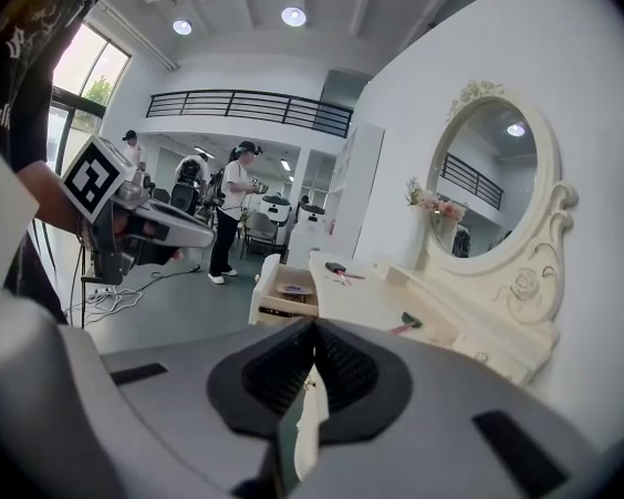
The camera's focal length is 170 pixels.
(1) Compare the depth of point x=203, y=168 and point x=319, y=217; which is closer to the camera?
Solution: point x=203, y=168
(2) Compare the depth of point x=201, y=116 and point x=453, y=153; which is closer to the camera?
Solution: point x=453, y=153
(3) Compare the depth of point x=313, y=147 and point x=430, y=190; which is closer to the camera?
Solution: point x=430, y=190
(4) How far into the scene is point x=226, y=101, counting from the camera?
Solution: 2.99 m
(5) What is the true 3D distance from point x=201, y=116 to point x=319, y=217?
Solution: 3.94 m
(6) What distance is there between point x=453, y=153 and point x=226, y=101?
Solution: 4.92 m
